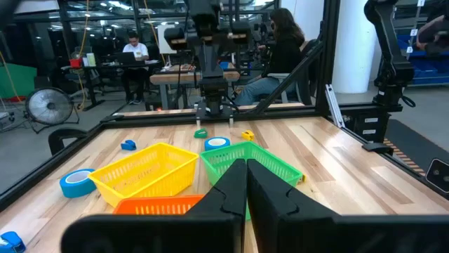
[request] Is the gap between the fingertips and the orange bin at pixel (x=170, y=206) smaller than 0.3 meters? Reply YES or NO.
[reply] YES
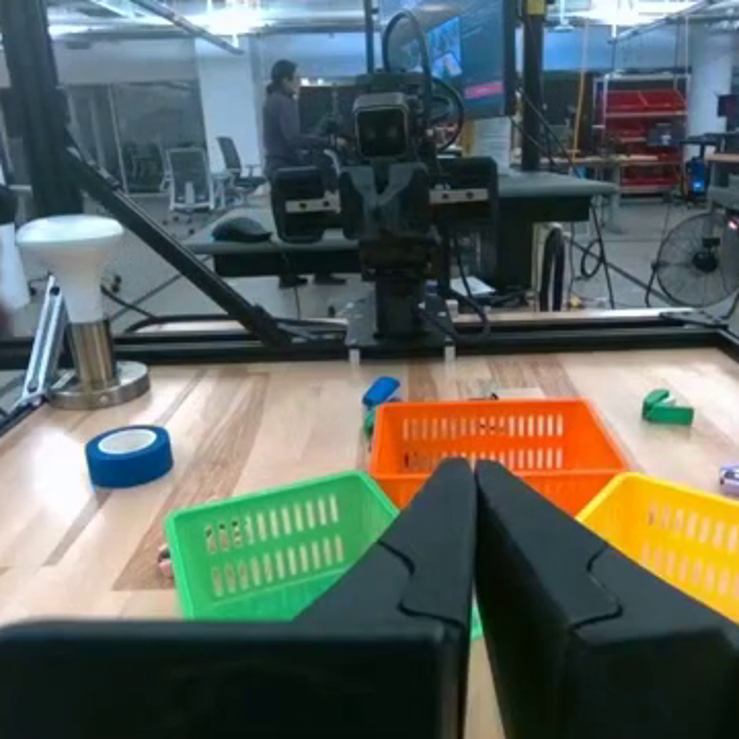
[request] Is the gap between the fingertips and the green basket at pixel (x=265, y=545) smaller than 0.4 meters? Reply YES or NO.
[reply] YES
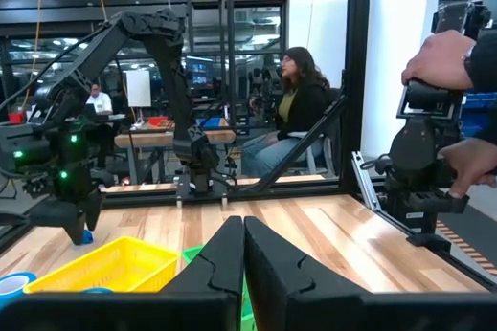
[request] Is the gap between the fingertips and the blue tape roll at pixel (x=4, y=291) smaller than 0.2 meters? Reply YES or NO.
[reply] NO
